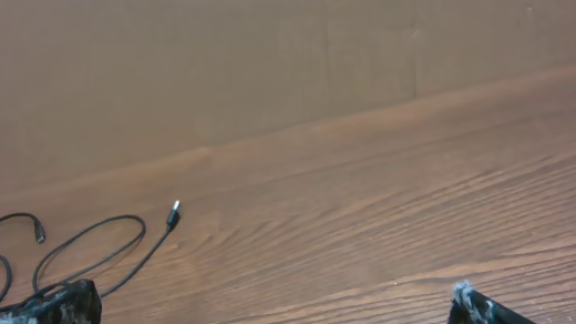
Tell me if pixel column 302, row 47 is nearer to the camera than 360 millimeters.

Nope

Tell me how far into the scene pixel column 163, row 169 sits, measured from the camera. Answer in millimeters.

Around 572 millimeters.

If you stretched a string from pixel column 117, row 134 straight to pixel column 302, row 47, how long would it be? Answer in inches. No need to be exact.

13 inches or so.

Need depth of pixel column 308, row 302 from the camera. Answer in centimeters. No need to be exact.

Roughly 30 centimeters.

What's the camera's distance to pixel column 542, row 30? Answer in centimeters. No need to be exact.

Pixel column 542, row 30 sits about 63 centimeters away.

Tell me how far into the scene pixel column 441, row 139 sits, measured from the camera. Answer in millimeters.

Approximately 496 millimeters.

